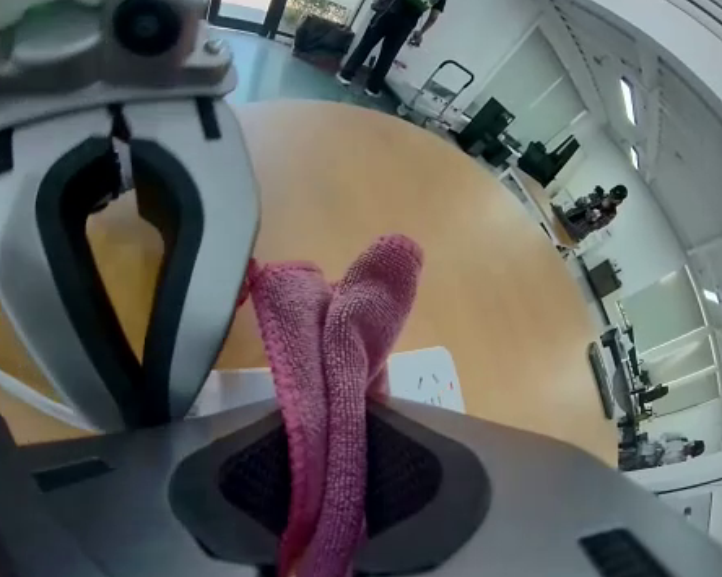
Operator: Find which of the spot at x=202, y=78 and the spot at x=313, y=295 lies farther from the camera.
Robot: The spot at x=313, y=295 sits farther back.
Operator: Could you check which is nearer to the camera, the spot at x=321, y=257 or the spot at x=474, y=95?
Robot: Pretty sure it's the spot at x=321, y=257.
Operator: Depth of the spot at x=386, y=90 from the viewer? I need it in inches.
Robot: Roughly 101.0 in from the viewpoint.
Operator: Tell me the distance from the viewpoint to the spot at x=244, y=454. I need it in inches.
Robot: Around 2.3 in.
